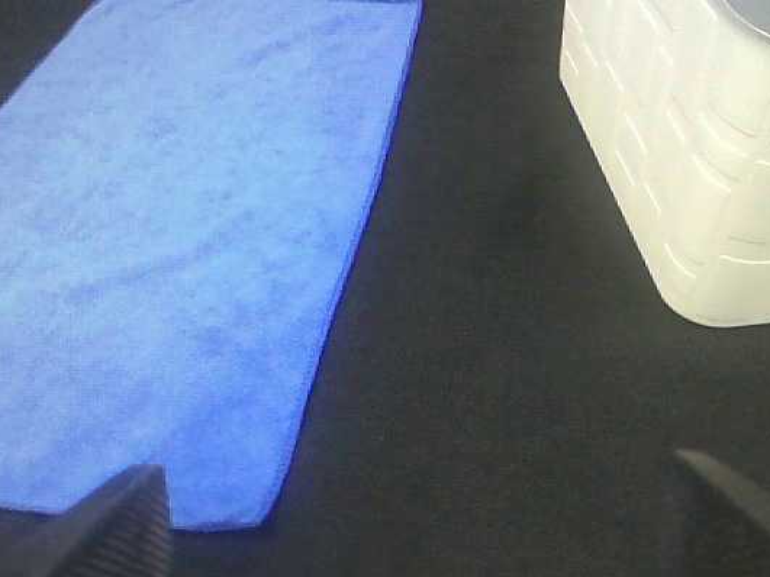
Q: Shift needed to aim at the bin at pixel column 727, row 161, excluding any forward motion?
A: right 15.8 cm, then up 2.0 cm
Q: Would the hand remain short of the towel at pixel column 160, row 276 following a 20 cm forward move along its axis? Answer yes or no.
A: yes
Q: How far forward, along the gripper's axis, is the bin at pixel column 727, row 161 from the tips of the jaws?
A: 24.9 cm
